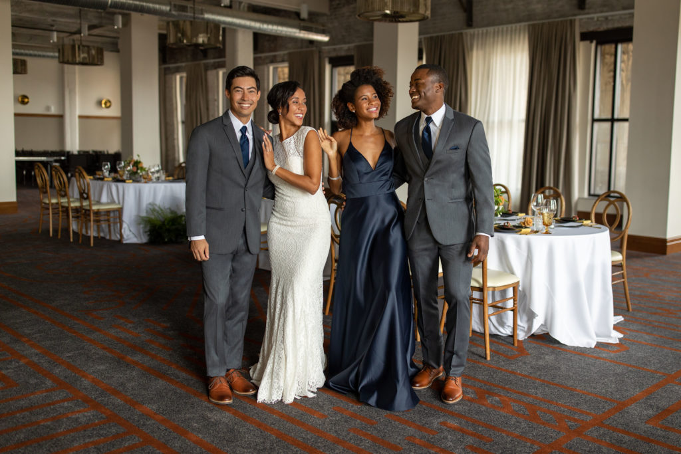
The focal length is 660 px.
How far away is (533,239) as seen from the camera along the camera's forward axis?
4.65 meters

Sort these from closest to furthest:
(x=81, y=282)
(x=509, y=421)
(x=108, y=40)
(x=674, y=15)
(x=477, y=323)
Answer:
(x=509, y=421)
(x=477, y=323)
(x=81, y=282)
(x=674, y=15)
(x=108, y=40)

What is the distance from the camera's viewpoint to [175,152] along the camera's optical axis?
63.4 feet

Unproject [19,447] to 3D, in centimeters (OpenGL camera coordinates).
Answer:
(-147, -101, -301)

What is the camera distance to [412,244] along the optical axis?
364cm

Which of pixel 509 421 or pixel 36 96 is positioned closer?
pixel 509 421

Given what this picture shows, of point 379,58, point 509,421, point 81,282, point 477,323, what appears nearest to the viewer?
point 509,421

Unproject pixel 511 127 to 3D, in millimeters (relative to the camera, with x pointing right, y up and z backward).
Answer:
(3056, 1775, -11766)

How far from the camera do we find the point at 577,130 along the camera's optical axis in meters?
11.0

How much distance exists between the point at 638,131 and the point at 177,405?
7380 millimetres

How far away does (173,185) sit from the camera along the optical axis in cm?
936

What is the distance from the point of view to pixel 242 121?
3.53 metres

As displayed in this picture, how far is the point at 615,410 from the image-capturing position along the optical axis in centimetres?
349

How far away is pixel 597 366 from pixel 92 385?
3.10m

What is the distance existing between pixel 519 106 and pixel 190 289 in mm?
7575

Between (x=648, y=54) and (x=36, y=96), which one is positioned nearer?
(x=648, y=54)

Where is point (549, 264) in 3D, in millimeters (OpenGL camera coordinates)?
(1480, -268, -4648)

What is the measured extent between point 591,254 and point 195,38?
7.41 m

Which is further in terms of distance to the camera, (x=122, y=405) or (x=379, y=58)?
(x=379, y=58)

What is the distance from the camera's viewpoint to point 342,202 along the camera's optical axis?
5121 mm

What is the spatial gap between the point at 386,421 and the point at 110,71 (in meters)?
21.3

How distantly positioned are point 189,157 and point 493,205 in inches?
63.5

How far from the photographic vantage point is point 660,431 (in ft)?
10.6
